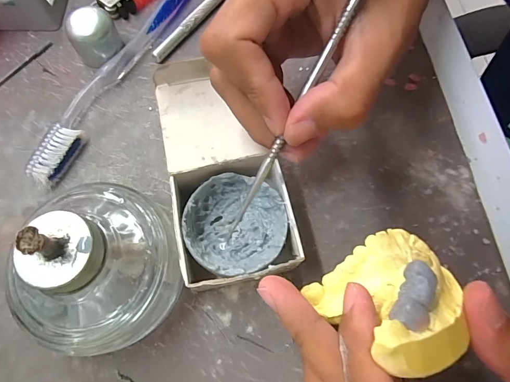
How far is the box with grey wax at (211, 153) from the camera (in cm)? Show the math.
Endpoints: (199, 57), (243, 283)
Actual span: about 11.8 cm
Span in the image = sqrt((243 - 199)^2 + (283 - 57)^2) = 230 px
Focal length: about 350 px
Distance from the camera = focal length * actual span / span in the image = 350 * 11.8 / 230 = 18.0 cm
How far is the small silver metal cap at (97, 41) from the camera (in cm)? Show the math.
Endpoints: (77, 8), (108, 60)
Actual span: about 3.9 cm
Span in the image = sqrt((108 - 77)^2 + (60 - 8)^2) = 61 px
Distance from the camera = focal length * actual span / span in the image = 350 * 3.9 / 61 = 22.4 cm
